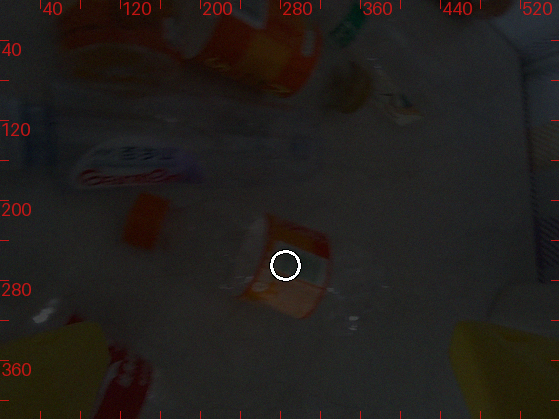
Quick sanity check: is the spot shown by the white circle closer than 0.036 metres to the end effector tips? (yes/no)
no

